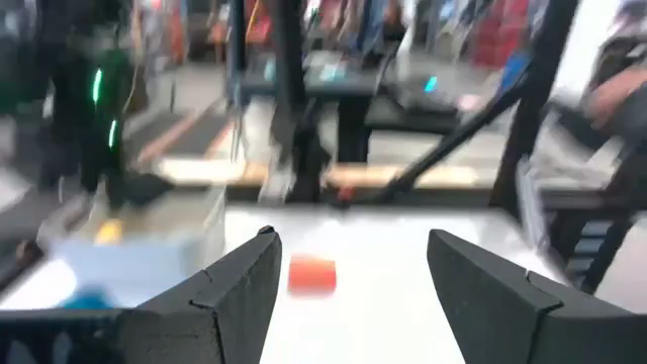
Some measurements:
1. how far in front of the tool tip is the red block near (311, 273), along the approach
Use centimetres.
25 cm.
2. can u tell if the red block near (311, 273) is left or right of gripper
Left.
